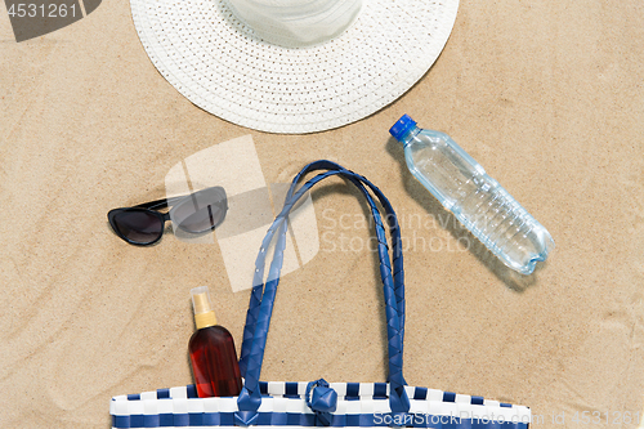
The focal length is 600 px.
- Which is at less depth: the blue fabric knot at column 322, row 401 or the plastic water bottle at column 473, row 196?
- The blue fabric knot
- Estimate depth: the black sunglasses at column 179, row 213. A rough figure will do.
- 71 centimetres
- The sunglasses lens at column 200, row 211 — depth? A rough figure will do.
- 72 centimetres
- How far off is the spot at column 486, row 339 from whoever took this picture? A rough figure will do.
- 71 centimetres
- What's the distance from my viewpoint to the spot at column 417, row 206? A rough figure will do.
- 73 centimetres
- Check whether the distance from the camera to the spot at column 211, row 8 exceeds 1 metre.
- Nope
